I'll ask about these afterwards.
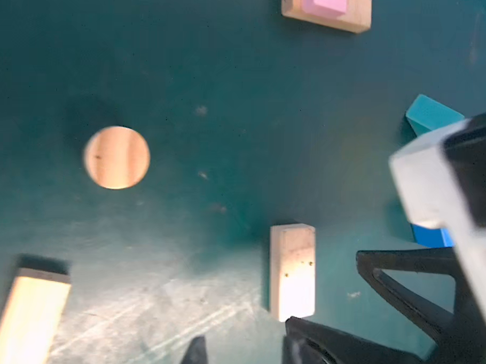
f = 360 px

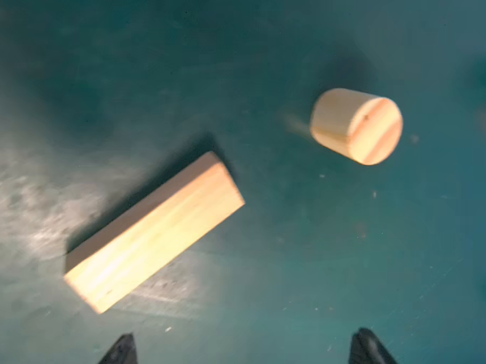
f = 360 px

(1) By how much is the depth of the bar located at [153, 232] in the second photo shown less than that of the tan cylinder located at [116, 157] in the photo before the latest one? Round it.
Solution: 0.03 m.
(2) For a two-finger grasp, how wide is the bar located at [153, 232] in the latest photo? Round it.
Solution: 0.03 m.
